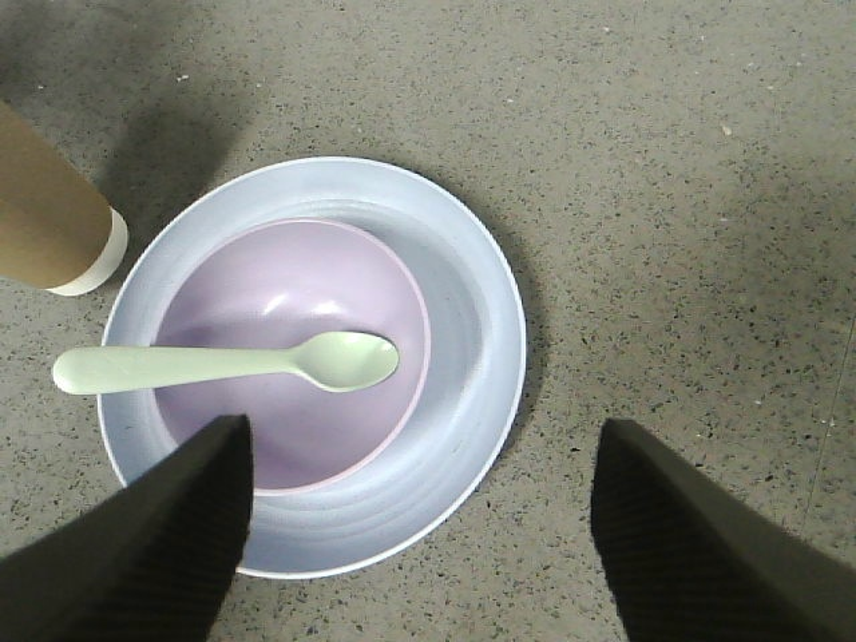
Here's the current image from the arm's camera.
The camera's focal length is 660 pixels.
<question>Along the approach direction, how far is the purple bowl at (292, 280) past the fingertips? I need it in centimeters.</question>
<answer>Around 23.5 centimeters to go.</answer>
<question>Would the tool's pointing direction hit within 4.2 centimeters of the spoon at (343, 361)? True or false?</question>
<answer>False</answer>
<question>With a tolerance of 5 centimeters, is the gripper pointed at the purple bowl at (292, 280)? True or false?</question>
<answer>False</answer>
<question>do i go right to grab the cup at (63, 240)? True or false?</question>
<answer>False</answer>
